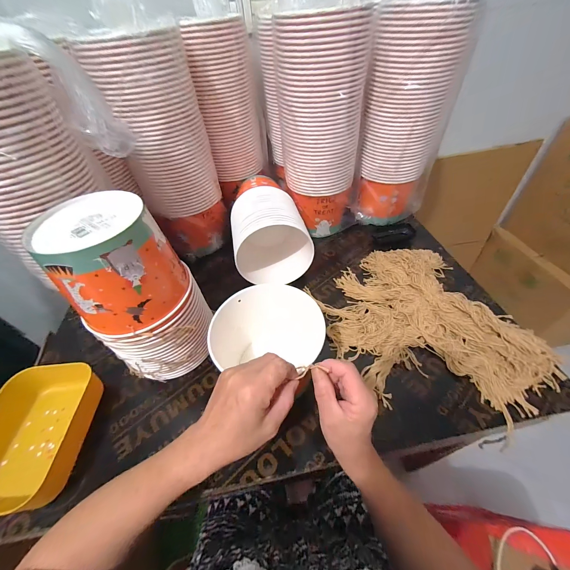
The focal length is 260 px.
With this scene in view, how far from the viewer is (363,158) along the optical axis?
62.5cm

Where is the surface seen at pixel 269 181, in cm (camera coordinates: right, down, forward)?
(-3.9, -26.5, 65.9)

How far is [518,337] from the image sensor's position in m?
0.43

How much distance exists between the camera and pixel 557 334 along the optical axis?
1.15 metres

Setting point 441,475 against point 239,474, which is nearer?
point 239,474

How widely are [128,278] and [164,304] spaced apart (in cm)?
6.6

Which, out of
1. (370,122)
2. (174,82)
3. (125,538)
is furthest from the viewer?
(370,122)

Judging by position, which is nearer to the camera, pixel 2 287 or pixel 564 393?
pixel 564 393

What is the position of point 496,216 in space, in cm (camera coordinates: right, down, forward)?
(107.5, -34.9, 129.9)

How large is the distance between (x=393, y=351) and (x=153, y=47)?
25.05 inches

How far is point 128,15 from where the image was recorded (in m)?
0.49

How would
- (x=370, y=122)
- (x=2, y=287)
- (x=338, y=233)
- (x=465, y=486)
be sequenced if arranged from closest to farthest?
(x=370, y=122) < (x=338, y=233) < (x=465, y=486) < (x=2, y=287)

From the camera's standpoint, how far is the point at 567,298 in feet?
3.39

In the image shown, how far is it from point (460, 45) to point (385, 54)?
123 mm

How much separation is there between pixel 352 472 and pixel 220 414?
0.563ft

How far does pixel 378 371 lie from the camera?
1.429ft

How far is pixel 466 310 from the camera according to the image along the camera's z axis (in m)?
0.47

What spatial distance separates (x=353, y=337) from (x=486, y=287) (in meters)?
1.29

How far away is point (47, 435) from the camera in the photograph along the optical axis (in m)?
0.41

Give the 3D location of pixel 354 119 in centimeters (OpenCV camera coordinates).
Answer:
(13.8, -33.1, 51.1)

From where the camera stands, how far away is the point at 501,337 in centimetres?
43.4

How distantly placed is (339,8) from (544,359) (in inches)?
24.98

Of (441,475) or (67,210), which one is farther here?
(441,475)
